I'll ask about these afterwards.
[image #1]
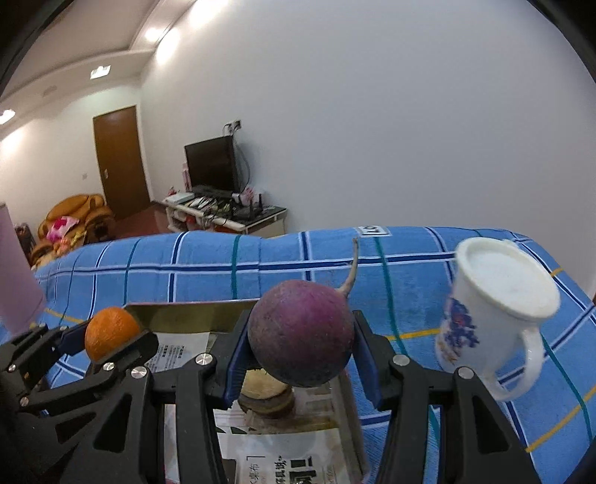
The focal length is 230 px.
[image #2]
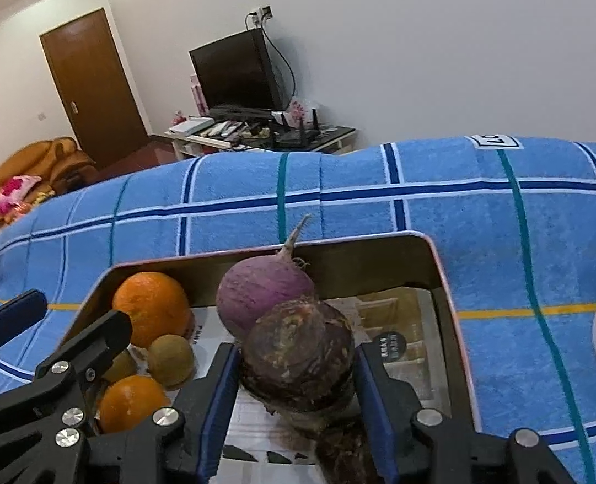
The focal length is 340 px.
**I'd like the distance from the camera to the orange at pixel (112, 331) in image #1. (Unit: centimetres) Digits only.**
9.9

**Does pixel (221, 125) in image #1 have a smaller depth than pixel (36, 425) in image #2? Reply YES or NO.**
NO

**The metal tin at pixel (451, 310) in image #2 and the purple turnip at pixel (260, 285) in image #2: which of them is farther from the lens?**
purple turnip

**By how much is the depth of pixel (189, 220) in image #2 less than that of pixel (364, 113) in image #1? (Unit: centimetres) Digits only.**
68.7

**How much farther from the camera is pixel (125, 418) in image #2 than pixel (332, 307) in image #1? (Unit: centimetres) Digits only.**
3.7

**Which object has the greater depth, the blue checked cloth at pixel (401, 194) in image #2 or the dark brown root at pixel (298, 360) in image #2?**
blue checked cloth

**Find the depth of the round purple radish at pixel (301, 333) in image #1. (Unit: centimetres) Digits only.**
8.2

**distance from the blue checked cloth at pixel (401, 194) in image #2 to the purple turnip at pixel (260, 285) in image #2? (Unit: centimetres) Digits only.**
10.5

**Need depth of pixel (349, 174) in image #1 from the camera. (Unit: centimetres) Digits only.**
114.0

